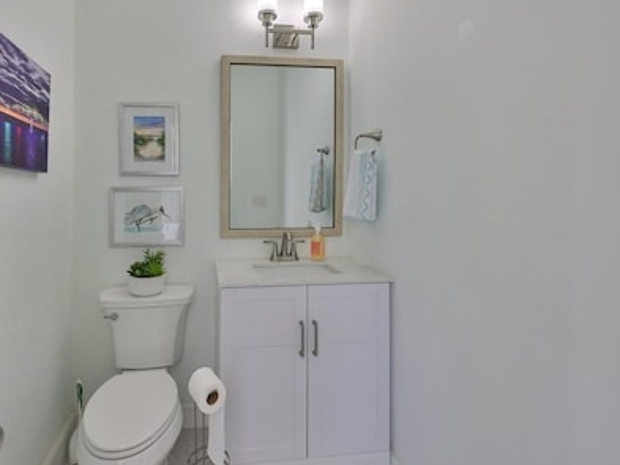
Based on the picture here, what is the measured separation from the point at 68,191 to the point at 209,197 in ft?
2.16

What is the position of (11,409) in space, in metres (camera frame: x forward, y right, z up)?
(1.43, -1.00, -0.59)

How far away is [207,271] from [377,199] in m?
0.97

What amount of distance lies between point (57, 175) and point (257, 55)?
44.9 inches

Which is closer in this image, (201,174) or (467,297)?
(467,297)

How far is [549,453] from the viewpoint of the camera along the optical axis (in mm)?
977

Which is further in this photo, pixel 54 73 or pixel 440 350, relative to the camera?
pixel 54 73

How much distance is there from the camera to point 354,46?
222cm

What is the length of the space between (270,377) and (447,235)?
0.89 metres

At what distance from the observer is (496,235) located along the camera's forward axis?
1.13m

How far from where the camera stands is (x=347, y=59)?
2.29 meters

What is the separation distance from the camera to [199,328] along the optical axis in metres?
2.23

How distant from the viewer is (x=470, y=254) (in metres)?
1.24

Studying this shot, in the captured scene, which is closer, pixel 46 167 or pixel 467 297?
pixel 467 297

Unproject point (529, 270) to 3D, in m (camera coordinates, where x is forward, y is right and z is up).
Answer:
(1.01, 0.52, -0.09)

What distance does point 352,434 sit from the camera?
177cm

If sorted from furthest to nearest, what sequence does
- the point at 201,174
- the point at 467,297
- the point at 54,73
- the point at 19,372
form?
the point at 201,174 > the point at 54,73 > the point at 19,372 > the point at 467,297

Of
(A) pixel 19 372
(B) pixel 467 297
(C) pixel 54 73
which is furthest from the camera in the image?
(C) pixel 54 73

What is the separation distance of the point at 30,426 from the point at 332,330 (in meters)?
1.18

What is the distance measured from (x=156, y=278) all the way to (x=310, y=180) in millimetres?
922

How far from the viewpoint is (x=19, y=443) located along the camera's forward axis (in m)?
1.50

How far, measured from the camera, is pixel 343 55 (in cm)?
229

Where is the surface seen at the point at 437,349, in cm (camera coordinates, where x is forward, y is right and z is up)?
(143, 43, -39)
